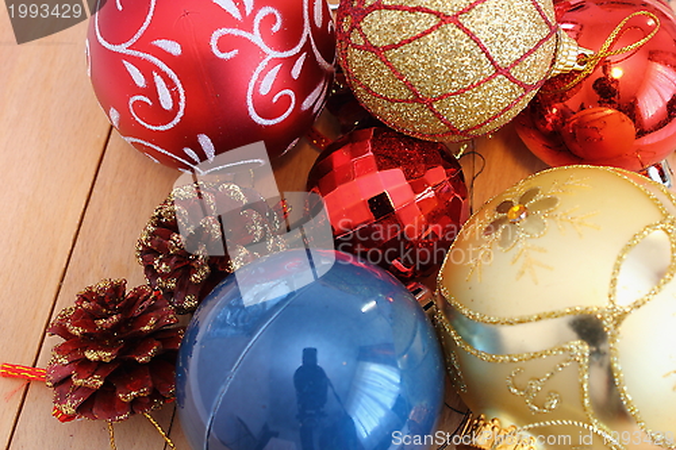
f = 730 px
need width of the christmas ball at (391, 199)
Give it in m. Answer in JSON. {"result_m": 0.041}
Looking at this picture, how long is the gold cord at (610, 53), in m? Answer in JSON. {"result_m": 0.035}
